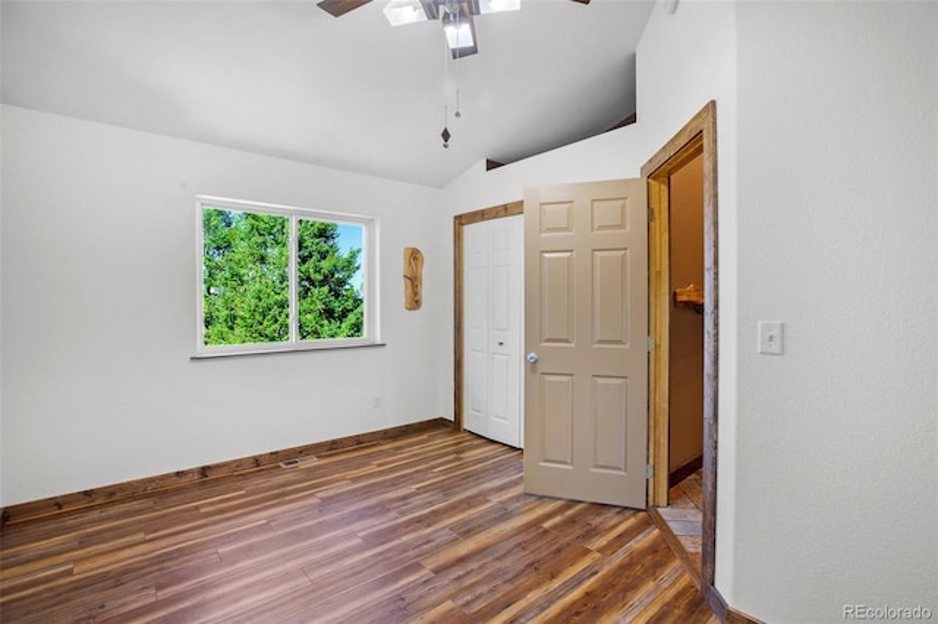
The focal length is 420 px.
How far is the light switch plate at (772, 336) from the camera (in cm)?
156.6
